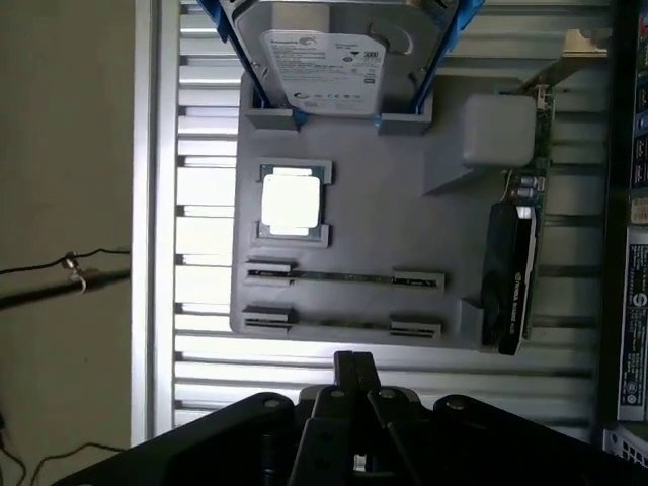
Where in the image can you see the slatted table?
[204,365]

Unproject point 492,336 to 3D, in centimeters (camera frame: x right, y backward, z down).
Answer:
(10.7, -25.0, 5.6)

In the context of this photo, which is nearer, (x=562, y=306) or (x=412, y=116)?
(x=412, y=116)

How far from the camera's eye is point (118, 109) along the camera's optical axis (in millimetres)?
1199

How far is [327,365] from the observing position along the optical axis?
0.319 meters

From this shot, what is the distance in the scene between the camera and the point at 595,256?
303 millimetres

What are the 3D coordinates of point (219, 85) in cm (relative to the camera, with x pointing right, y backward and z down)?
(-8.3, -31.6, -12.9)

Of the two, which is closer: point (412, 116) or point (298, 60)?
point (298, 60)

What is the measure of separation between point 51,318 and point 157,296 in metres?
1.172

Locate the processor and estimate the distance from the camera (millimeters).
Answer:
(293,201), 293 millimeters

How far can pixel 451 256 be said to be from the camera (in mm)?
301

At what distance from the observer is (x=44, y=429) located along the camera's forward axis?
1253 millimetres

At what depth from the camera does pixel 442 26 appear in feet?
0.567

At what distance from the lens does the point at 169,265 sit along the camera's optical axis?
0.322 m

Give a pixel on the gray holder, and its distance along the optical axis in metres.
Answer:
[404,204], 0.302 metres

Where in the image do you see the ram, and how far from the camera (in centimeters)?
(344, 275), 30.5 centimeters

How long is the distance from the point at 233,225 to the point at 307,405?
220mm

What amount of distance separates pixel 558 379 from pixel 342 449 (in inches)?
11.73

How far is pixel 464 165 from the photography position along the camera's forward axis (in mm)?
175

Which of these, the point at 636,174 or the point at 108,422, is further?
the point at 108,422

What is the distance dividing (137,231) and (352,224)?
0.175m

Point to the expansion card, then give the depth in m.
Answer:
[512, 273], 0.230 m
